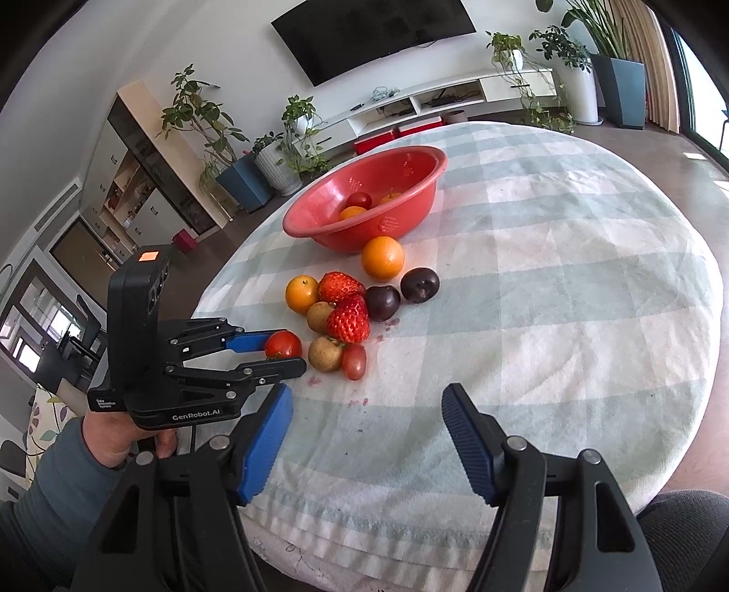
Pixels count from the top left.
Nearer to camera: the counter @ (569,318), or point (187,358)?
The counter @ (569,318)
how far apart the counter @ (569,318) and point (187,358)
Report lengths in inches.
Around 11.7 inches
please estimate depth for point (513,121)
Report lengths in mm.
Around 1419 millimetres
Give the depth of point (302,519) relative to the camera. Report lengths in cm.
Around 13.7 centimetres
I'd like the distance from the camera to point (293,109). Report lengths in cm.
Around 168.1 centimetres
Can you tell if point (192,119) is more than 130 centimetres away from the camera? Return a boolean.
True
